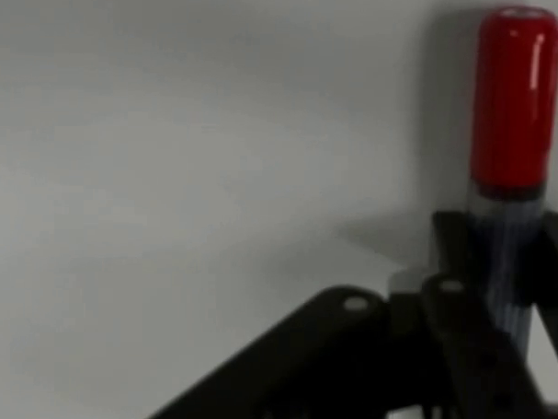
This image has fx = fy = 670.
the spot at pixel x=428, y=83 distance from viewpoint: 6.0in
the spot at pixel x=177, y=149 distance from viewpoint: 6.7in
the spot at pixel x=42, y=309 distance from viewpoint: 7.9in
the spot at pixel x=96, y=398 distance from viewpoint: 8.4in
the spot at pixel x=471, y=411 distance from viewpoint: 3.3in
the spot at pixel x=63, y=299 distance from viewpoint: 7.8in
